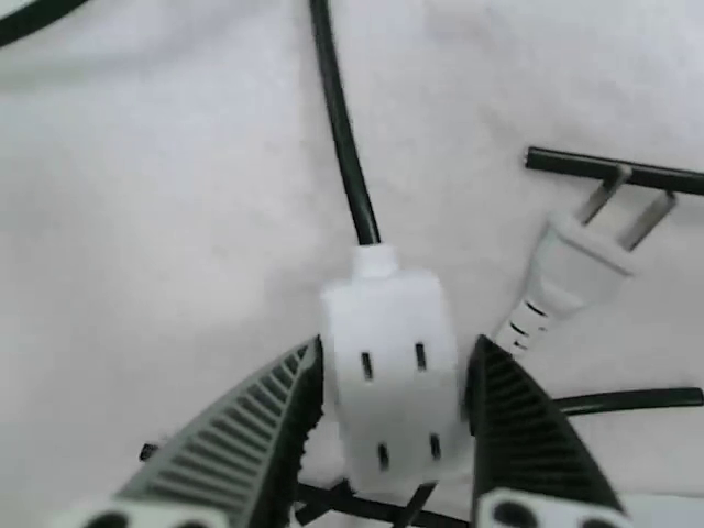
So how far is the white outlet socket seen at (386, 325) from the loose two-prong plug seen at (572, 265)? The distance is about 2.2 inches.
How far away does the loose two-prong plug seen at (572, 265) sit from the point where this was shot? The camera is 5.2 inches from the loose two-prong plug seen at (572, 265).
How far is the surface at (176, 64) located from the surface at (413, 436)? That's roughly 4.2 inches.
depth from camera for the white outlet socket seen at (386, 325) The depth is 4.5 inches.
